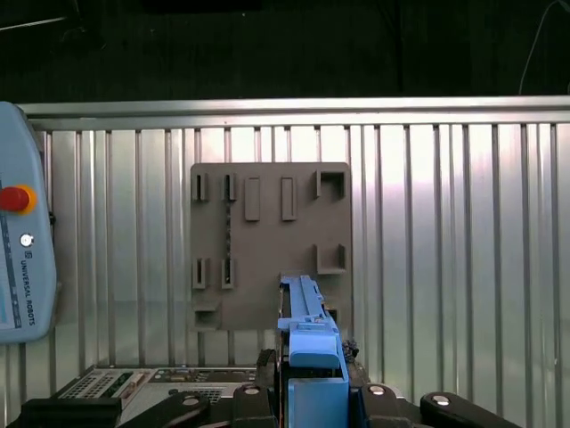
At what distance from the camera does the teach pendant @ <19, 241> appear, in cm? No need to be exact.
About 42cm
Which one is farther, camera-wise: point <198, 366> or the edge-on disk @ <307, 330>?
Point <198, 366>
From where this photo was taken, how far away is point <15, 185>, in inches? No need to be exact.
About 17in
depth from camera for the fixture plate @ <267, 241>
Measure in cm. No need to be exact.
About 45cm
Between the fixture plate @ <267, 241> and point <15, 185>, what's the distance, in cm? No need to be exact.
About 31cm
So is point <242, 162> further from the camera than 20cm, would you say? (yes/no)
Yes
